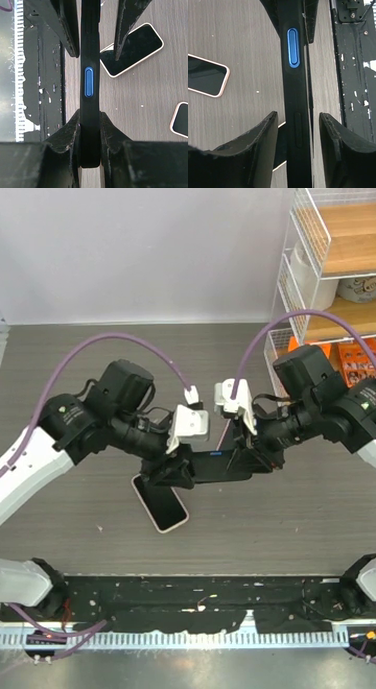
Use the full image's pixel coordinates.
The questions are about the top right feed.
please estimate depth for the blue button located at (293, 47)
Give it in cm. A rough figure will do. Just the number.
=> 8
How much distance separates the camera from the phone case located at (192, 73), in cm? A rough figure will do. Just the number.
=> 41
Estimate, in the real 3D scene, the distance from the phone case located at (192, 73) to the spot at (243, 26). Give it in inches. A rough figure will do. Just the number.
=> 6
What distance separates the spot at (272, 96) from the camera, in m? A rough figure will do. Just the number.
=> 0.40
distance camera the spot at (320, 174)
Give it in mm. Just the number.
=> 67
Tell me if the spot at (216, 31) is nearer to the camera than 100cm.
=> yes
